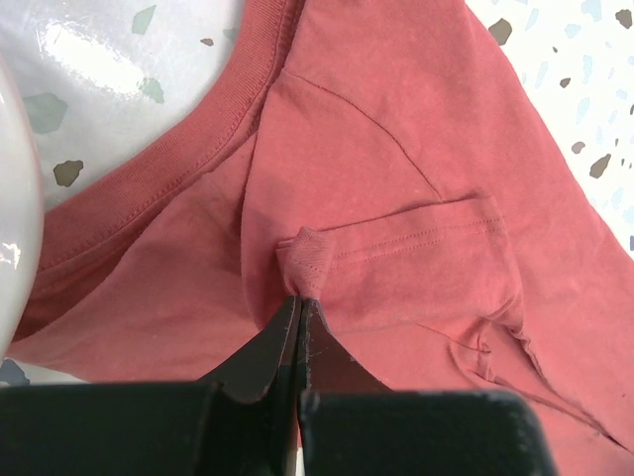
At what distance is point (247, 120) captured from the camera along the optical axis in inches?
6.83

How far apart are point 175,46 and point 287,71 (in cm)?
4.8

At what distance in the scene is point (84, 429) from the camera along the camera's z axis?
0.100 ft

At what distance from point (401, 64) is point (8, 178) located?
0.569 feet

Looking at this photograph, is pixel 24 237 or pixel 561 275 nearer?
pixel 24 237

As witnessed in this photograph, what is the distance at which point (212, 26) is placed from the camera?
16.3cm

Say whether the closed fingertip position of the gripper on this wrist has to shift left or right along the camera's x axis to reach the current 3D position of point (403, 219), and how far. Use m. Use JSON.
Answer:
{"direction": "right", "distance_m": 0.054}

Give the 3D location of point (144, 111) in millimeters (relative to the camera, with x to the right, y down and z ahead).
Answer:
(-75, -54, 160)

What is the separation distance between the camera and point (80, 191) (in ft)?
0.497

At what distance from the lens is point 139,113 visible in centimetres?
15.9

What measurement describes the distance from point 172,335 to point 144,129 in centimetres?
9.3

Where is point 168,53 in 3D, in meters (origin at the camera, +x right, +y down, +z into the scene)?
(-0.064, -0.078, 0.159)

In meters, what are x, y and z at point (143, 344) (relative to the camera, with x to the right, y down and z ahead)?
(-0.082, 0.047, 0.174)

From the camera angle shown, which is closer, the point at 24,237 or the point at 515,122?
the point at 24,237

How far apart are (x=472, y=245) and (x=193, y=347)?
0.170 m

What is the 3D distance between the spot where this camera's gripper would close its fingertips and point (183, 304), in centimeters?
6.2

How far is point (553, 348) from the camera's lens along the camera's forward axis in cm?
30.7

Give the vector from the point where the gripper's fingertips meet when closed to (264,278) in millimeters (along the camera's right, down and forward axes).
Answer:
(-20, -7, 37)

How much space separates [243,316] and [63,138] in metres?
0.108

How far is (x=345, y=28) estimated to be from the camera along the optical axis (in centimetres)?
17.7

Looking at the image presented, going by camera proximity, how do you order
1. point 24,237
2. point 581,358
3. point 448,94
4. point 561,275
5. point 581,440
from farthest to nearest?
point 581,440 > point 581,358 > point 561,275 > point 448,94 > point 24,237

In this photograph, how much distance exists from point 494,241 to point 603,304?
0.530ft

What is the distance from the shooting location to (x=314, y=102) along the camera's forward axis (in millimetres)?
182

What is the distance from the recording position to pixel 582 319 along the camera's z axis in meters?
0.316

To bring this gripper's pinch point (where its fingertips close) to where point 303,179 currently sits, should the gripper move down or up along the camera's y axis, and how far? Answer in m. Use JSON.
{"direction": "up", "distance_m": 0.054}

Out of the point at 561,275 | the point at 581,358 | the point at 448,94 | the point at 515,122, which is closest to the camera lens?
the point at 448,94
